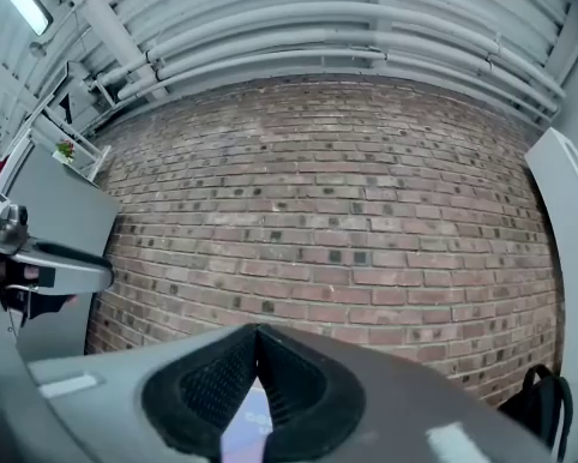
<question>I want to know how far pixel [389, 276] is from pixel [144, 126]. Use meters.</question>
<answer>1.78 m</answer>
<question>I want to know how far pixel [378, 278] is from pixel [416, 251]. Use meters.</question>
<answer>0.17 m</answer>
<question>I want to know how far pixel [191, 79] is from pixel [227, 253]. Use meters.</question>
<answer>1.61 m</answer>
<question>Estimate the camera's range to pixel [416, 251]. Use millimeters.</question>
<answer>569 mm</answer>
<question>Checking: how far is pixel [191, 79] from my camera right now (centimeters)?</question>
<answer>115 cm</answer>
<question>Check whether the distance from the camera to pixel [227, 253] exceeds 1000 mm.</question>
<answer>no</answer>
